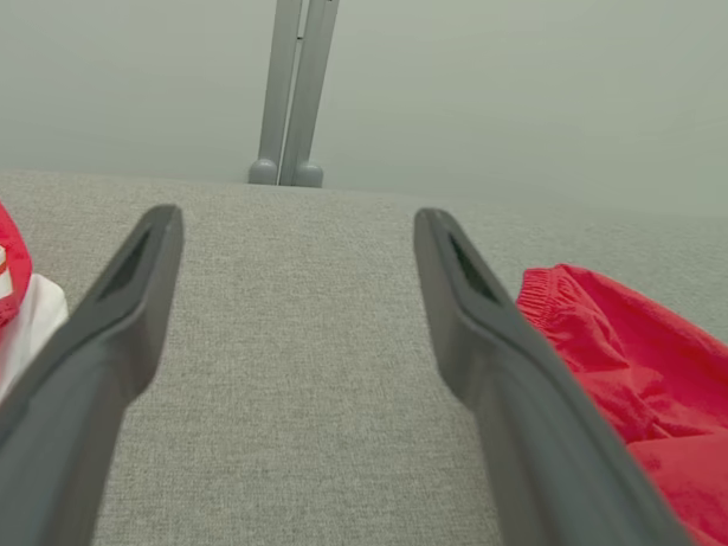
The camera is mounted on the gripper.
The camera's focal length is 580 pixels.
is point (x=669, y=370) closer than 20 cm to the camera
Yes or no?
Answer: No
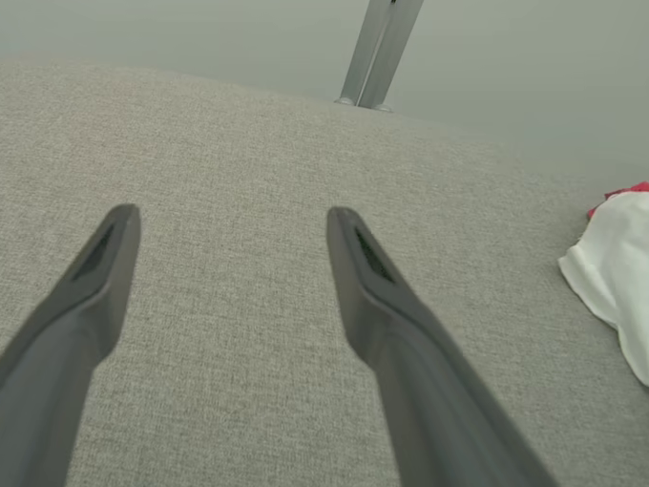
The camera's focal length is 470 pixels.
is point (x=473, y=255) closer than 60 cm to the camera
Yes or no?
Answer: Yes
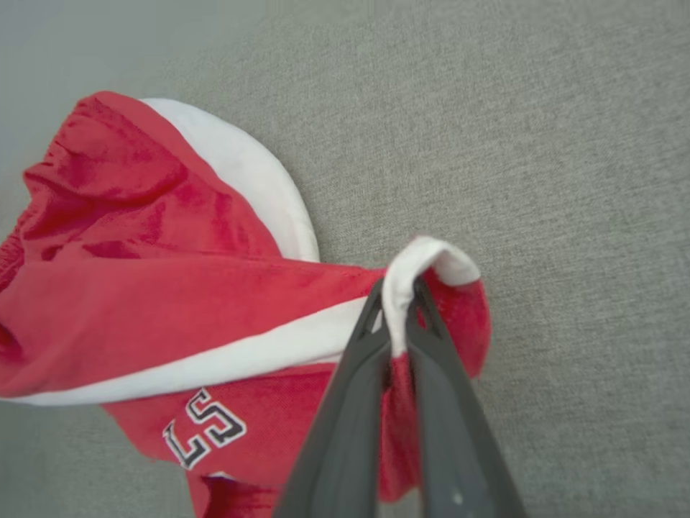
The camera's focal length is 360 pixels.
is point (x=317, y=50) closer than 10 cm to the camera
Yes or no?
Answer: No
